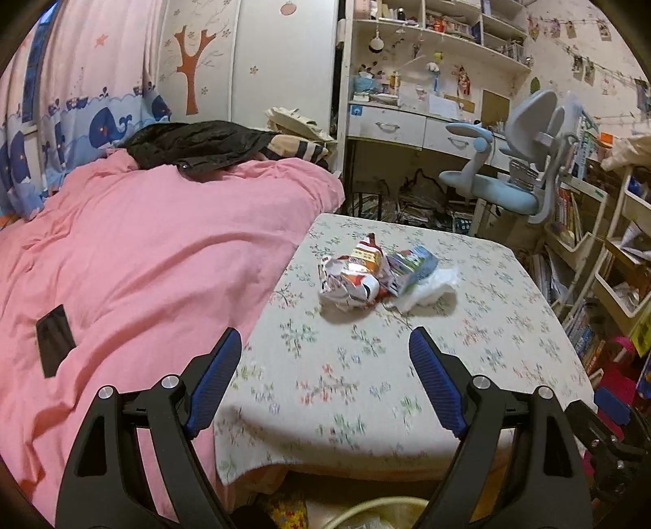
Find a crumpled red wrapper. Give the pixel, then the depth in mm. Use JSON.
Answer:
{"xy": [352, 276], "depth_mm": 317}

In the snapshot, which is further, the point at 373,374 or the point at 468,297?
the point at 468,297

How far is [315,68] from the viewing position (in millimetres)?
1010

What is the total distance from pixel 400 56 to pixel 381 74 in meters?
0.215

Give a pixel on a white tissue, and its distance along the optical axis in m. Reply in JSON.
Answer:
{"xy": [427, 291], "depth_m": 0.319}

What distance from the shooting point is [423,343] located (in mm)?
99

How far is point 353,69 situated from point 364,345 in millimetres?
1424

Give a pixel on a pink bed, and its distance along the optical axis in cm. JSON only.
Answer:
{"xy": [143, 264], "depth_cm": 26.0}

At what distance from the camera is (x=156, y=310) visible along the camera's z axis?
0.213 m

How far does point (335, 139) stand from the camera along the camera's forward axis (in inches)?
47.95

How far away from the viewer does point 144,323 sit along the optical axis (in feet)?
0.656

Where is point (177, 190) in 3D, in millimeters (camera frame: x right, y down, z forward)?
(-336, -169, 486)

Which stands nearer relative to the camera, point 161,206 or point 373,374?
point 373,374

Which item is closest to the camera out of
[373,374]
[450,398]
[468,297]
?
[450,398]

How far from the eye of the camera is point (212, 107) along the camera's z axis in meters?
1.162

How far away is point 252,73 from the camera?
1.052m

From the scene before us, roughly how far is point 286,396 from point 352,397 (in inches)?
2.46

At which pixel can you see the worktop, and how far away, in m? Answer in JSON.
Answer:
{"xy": [407, 386], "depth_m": 0.225}

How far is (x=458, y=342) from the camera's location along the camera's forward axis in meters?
0.279

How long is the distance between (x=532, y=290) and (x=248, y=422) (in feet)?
1.753

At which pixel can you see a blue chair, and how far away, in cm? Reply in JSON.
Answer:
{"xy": [506, 193], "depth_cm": 65.7}

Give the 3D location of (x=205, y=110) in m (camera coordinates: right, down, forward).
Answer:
(-0.709, -0.922, 1.175)
